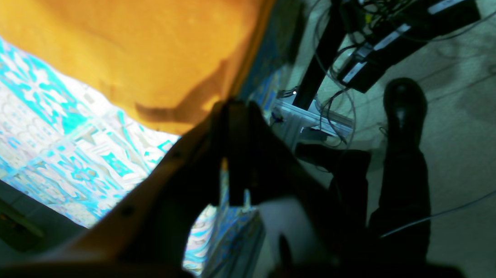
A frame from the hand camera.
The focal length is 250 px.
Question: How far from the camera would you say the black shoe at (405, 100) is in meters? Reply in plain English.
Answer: The black shoe at (405, 100) sits about 0.748 m away.

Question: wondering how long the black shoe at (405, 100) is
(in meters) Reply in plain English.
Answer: Best guess, 0.206 m.

